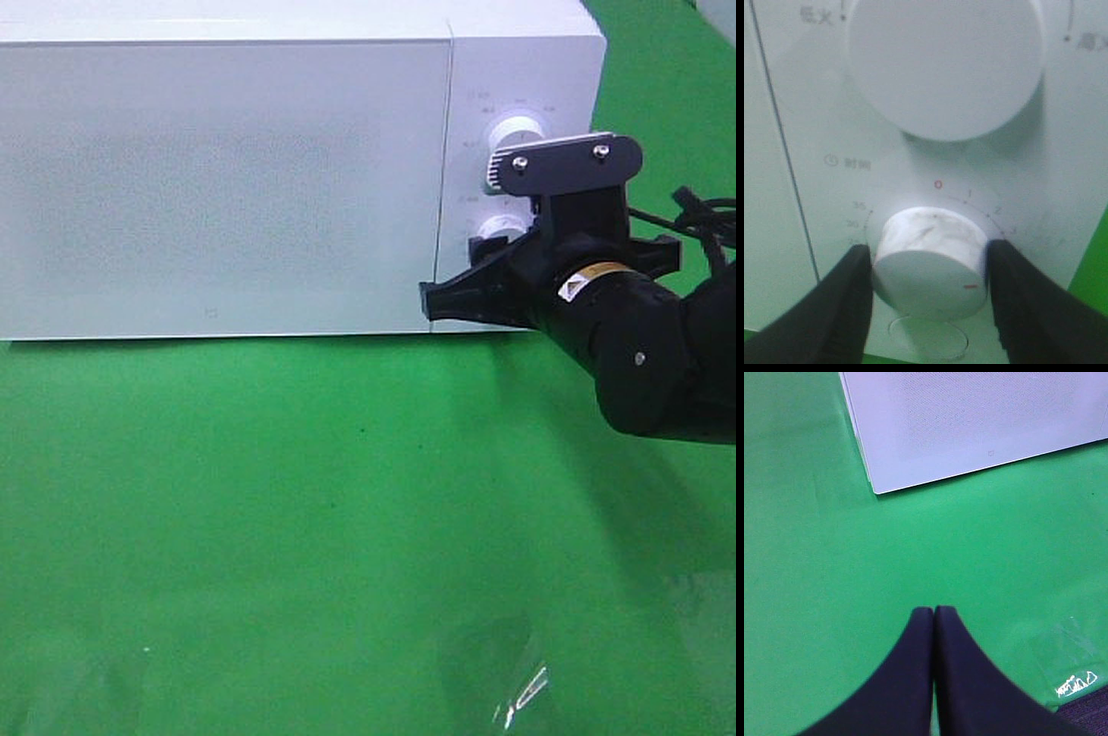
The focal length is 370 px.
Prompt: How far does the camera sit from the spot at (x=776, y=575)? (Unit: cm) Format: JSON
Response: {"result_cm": 49.2}

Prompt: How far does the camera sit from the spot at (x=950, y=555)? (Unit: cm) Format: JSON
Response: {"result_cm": 48.6}

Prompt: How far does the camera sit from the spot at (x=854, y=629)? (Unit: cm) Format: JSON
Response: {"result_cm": 43.1}

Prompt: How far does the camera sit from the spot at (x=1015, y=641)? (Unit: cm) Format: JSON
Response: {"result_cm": 40.3}

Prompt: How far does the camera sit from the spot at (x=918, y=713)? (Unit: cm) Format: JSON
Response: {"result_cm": 6.5}

